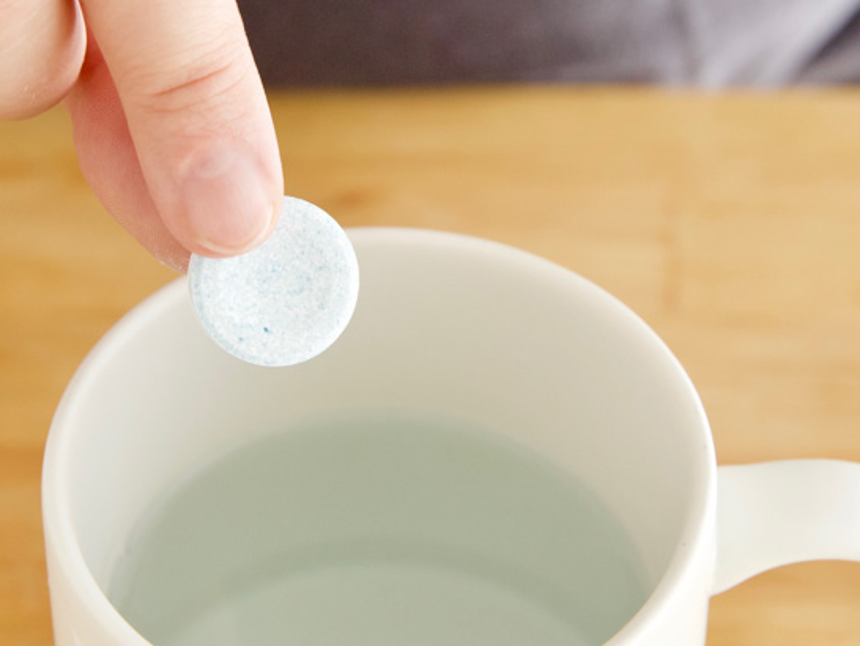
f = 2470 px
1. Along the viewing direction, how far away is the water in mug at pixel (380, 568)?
Its depth is about 365 millimetres.
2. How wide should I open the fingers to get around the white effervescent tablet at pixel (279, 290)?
21 millimetres, roughly.
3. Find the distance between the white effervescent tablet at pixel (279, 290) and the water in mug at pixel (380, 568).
Roughly 70 millimetres in a straight line.
